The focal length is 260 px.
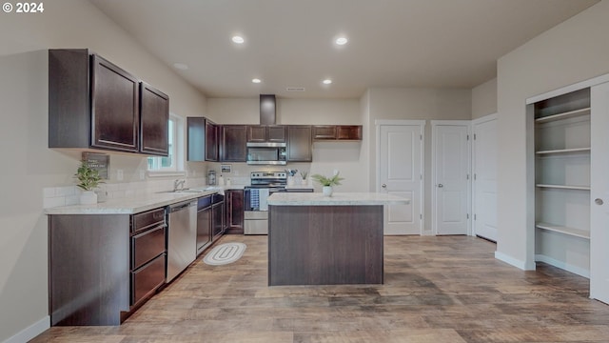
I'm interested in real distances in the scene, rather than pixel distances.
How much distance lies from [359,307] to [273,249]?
1.00 m

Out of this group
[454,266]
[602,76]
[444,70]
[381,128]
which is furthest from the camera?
[381,128]

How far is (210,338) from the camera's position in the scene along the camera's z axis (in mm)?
1939

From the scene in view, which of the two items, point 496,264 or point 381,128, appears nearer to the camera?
point 496,264

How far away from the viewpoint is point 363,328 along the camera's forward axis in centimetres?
206

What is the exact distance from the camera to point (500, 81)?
3695 mm

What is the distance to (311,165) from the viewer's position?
5703mm

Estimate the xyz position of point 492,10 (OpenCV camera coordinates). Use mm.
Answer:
(1847, -1576, 2602)

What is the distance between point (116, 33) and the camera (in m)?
2.83

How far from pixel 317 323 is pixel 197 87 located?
14.7ft

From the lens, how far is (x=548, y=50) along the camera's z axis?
3.00m

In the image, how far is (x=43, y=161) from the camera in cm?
200

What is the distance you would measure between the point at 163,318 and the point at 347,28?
3.31m

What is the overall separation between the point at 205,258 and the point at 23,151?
2.35 metres

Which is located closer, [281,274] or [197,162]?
[281,274]

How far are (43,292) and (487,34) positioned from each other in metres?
4.90

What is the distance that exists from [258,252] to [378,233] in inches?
77.5

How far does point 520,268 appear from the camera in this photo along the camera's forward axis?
3299 millimetres

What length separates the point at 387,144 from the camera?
4.95 meters

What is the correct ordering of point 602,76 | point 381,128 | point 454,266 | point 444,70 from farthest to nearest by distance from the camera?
point 381,128 > point 444,70 > point 454,266 > point 602,76

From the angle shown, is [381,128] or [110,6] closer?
[110,6]

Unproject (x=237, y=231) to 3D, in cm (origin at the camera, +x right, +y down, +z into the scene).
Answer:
(-128, 114, 506)

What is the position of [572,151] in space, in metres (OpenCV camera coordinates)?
(3.07, -0.22, 3.04)
